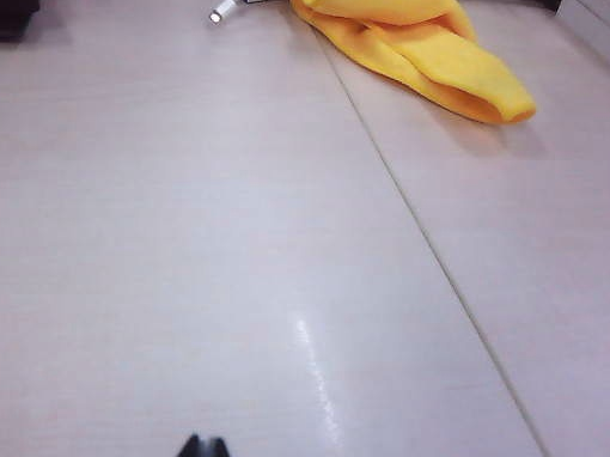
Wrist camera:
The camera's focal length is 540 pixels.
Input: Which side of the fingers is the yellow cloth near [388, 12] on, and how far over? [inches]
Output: 4.3 inches right.
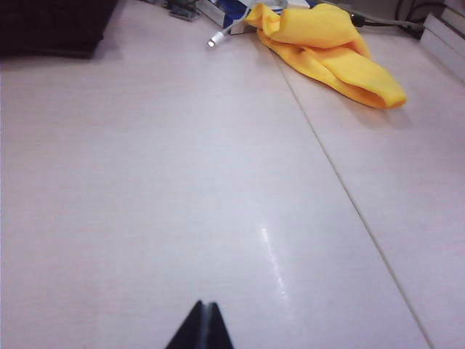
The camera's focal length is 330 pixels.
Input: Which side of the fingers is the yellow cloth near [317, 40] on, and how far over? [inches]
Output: 4.3 inches right.
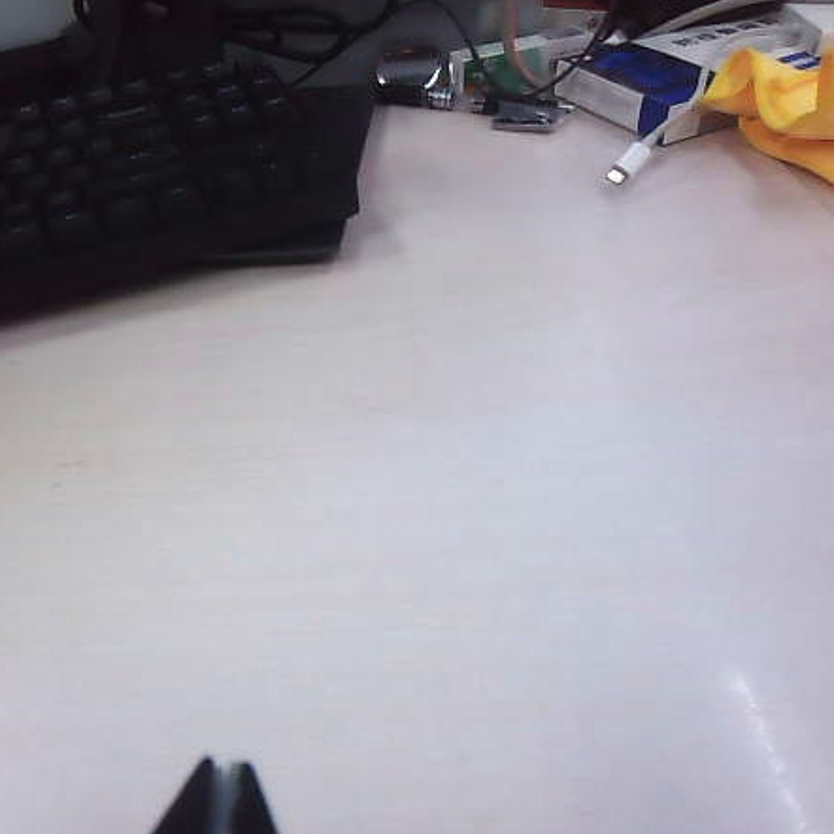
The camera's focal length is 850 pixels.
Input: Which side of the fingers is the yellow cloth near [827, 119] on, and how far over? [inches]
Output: 9.7 inches right.
